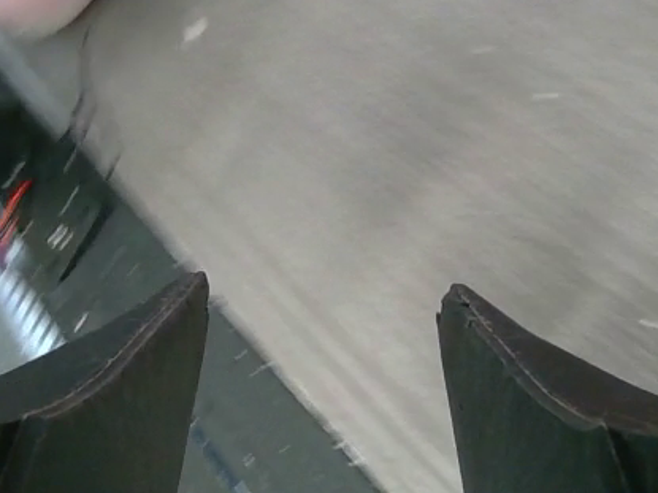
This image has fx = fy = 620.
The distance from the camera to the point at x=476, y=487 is 11.4 centimeters.
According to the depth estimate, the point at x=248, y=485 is 30.9 centimeters from the camera.
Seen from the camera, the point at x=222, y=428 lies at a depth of 31.8 centimeters.
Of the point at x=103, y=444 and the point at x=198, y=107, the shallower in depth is the point at x=103, y=444.
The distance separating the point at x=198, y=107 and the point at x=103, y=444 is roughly 27.3 centimeters.
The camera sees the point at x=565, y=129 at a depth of 23.7 centimeters.
